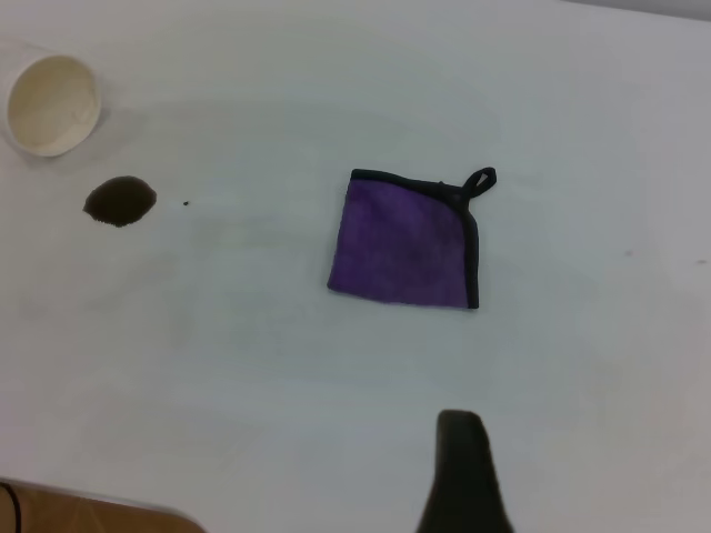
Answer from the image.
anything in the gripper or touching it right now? No, nothing visible
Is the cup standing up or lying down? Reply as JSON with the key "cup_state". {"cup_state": "lying down"}
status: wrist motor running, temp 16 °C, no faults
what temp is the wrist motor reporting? The wrist motor is reporting 16 °C.
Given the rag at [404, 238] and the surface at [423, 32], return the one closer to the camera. The rag at [404, 238]
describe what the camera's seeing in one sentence A white tabletop with a purple black-edged cloth in the middle, a white cup and a dark brown spill at the left, and a dark gripper finger at the bottom.
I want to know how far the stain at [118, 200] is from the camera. Approx. 57.3 centimeters
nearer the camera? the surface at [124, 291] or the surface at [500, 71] The surface at [124, 291]
